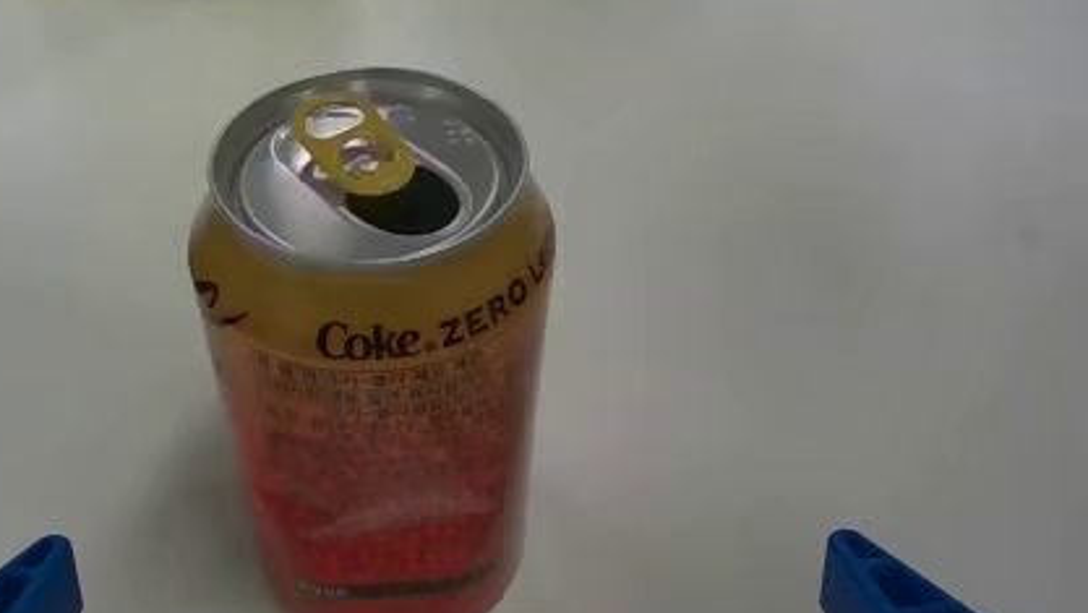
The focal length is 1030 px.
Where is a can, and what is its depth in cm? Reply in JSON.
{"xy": [371, 298], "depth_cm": 16.5}
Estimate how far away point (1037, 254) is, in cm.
34.2
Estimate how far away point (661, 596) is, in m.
0.250
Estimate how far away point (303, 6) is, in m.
0.460
